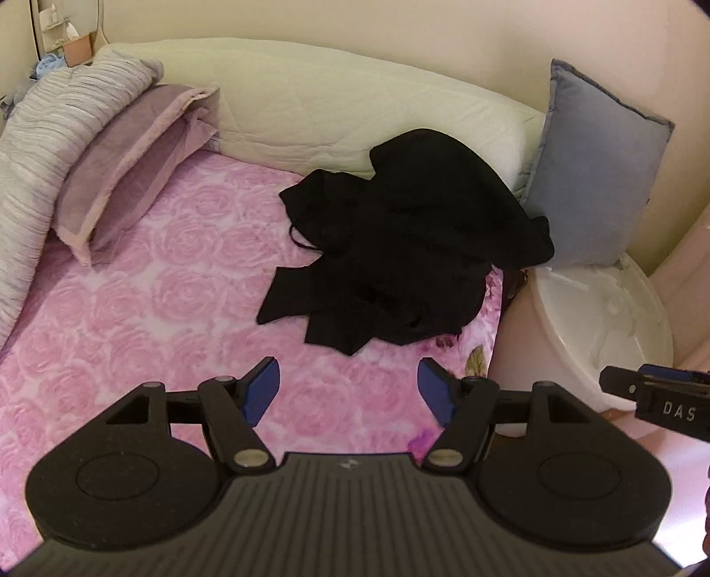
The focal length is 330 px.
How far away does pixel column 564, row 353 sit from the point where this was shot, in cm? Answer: 52.1 cm
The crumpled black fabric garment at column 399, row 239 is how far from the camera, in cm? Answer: 55.7 cm
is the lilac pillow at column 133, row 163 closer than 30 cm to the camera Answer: Nope
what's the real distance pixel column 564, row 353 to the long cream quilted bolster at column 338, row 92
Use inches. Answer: 26.9 in
